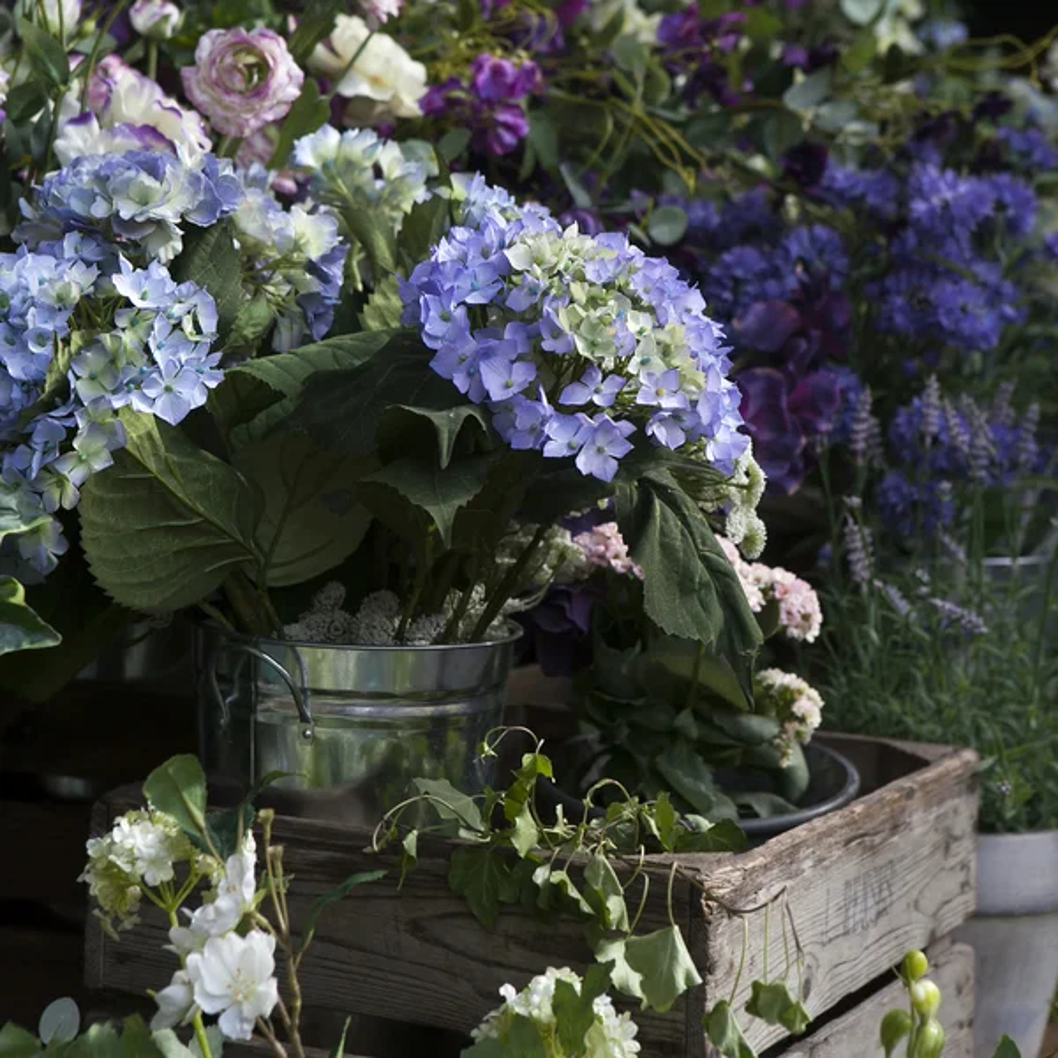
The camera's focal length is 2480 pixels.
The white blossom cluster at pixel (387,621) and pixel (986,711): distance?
Approx. 1.8 ft

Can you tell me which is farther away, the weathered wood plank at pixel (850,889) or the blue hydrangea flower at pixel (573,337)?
The weathered wood plank

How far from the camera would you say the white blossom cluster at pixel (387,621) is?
Approx. 4.2 ft

